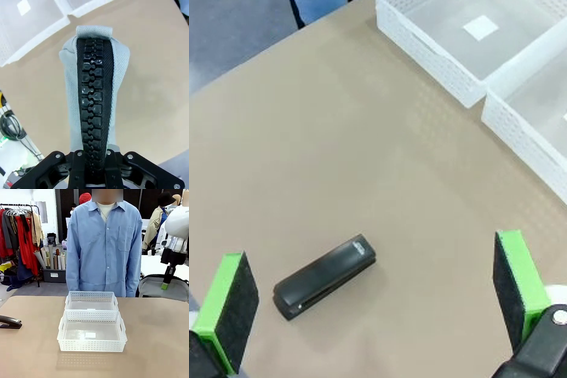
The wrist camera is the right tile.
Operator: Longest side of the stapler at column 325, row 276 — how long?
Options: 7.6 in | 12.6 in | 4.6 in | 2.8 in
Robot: 4.6 in
